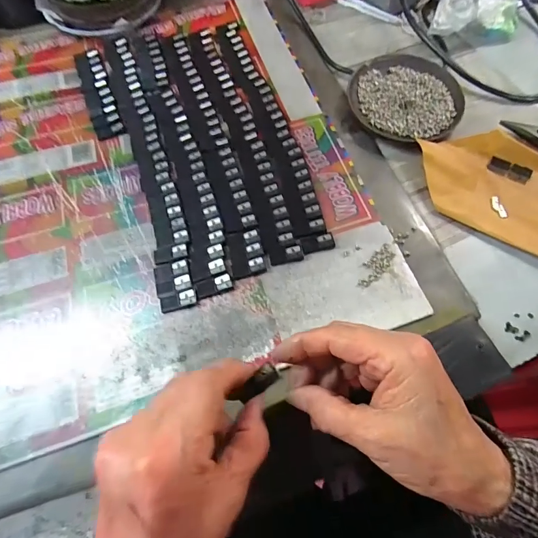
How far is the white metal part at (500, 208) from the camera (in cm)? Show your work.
Opposite edges: (492, 196), (505, 218)
Actual span: about 2.3 cm
Span in the image = sqrt((505 - 492)^2 + (218 - 196)^2) = 26 px
Focal length: about 370 px
Distance = focal length * actual span / span in the image = 370 * 2.3 / 26 = 32.7 cm
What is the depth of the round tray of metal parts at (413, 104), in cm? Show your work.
Opposite edges: (347, 98), (464, 98)
Actual span: about 11.8 cm
Span in the image = 464 - 347 = 117 px
Distance = focal length * actual span / span in the image = 370 * 11.8 / 117 = 37.3 cm
